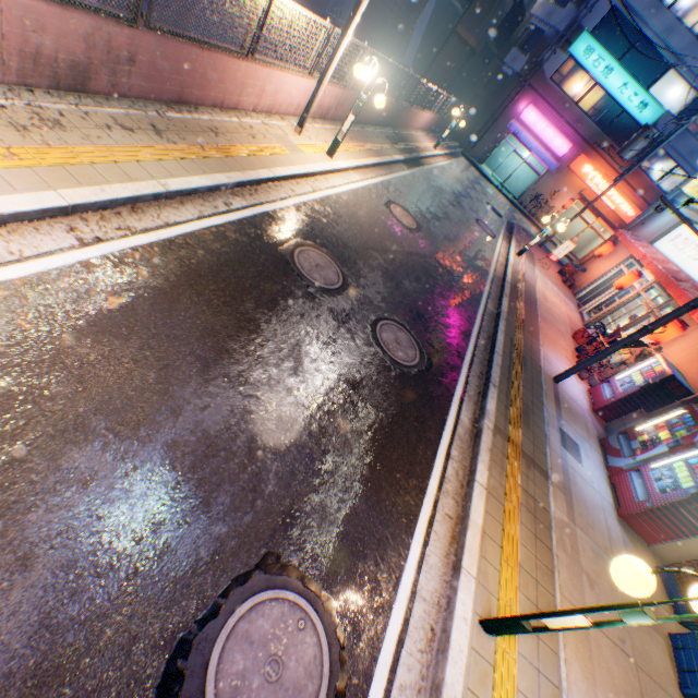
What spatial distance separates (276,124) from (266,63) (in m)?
1.45

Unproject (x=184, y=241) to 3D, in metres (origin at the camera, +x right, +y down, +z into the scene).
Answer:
(-2.34, -1.53, 4.97)

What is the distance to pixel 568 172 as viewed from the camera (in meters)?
27.5

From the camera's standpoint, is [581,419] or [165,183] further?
[581,419]

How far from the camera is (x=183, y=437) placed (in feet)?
11.2

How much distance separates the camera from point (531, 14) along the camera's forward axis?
25.8 m

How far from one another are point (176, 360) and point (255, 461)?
142 centimetres

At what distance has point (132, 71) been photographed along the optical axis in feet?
17.9

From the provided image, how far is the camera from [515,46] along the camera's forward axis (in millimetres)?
26844

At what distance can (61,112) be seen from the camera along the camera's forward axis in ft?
15.5

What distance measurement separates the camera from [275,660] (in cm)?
284

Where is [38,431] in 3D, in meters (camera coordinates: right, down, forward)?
(-2.50, 0.66, 2.82)

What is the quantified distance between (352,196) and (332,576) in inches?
351

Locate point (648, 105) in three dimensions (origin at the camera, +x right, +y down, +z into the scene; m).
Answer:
(20.44, -16.64, 23.83)

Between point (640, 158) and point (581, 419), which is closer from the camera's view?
point (581, 419)

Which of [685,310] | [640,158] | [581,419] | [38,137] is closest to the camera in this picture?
[38,137]

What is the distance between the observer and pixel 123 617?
2.49m

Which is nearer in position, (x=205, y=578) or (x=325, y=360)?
(x=205, y=578)

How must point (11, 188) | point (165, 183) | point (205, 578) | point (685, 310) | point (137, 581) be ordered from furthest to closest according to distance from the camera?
point (685, 310) > point (165, 183) > point (11, 188) > point (205, 578) > point (137, 581)

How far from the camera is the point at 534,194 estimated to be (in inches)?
1144

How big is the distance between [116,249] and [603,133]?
33.5 meters

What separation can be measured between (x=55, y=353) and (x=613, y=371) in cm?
1356

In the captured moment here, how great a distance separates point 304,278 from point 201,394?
119 inches
